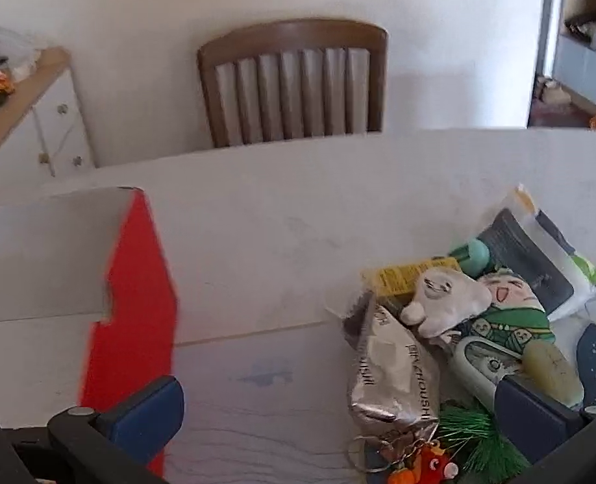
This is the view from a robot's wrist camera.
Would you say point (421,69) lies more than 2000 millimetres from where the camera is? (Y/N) N.
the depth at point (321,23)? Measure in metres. 1.058 metres.
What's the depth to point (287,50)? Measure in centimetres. 108.6 centimetres.
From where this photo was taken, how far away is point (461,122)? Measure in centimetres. 137.3 centimetres.
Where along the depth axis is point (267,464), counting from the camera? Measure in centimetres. 26.8 centimetres.
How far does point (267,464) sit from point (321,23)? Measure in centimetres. 102.1 centimetres.
